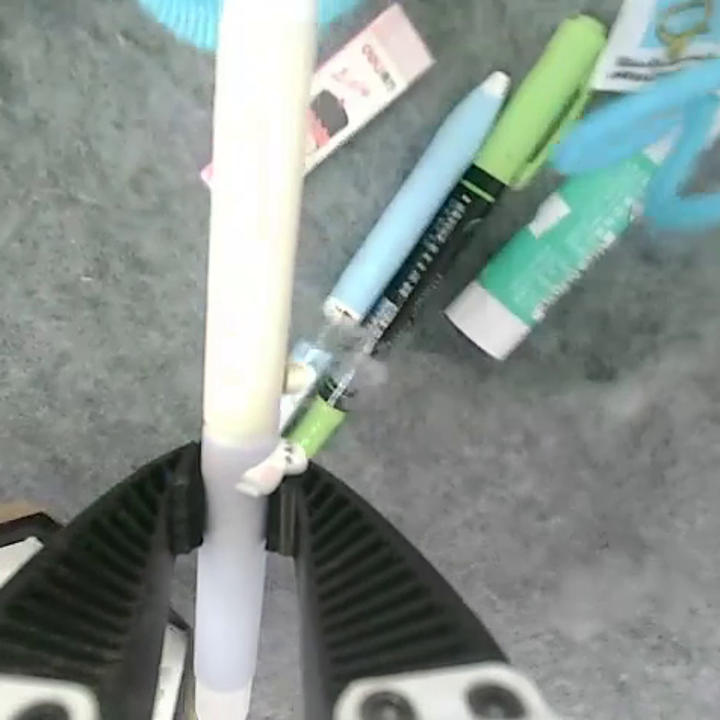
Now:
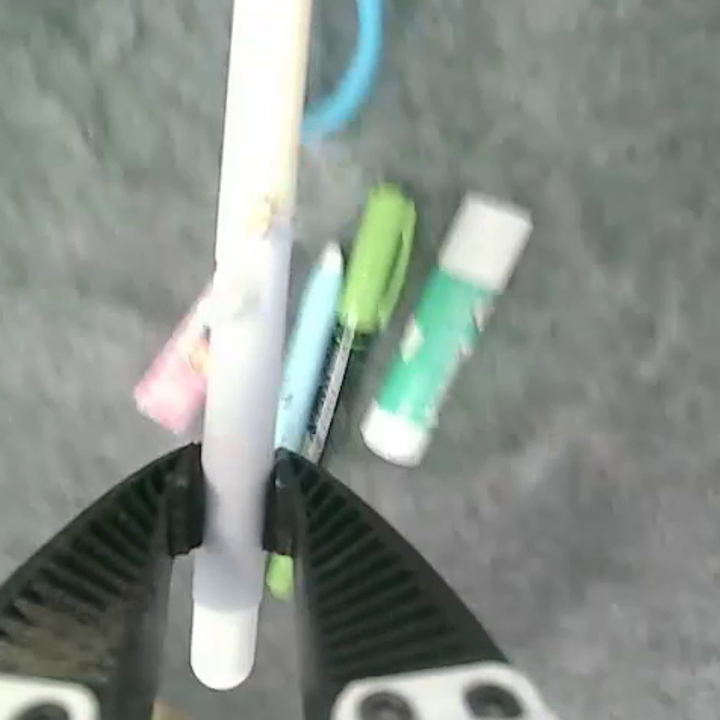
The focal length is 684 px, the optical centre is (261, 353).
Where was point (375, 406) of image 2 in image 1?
[479, 281]
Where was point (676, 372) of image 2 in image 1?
out of view
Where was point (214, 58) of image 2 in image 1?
out of view
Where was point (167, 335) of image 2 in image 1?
hidden
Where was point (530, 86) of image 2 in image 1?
out of view
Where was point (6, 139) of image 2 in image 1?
out of view
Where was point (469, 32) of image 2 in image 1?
out of view
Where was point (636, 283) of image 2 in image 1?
out of view
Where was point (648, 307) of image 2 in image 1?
out of view
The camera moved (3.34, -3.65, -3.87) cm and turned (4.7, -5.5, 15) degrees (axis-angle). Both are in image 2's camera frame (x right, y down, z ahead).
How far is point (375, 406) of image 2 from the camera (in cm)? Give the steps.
In image 1: (479, 281)
Lens distortion: small
Without the rotation = (479, 281) rotated by (-4.7, 5.5, -15) degrees = (531, 271)
Shift in x = 531 - 375 = 156 px
Pixels from centre = 531 - 261 = 270 px
Depth = (focal length * move right - pixels from centre * move ahead) / shift = (684 * 3.34 - 270 * (-3.87)) / 156 = (2284.56 - (-1044.9)) / 156 = 3329.46 / 156 = 21.3 cm
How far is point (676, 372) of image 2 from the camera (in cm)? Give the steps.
In image 1: out of view, so can't triangulate
Estimated depth ≈ 22.1 cm
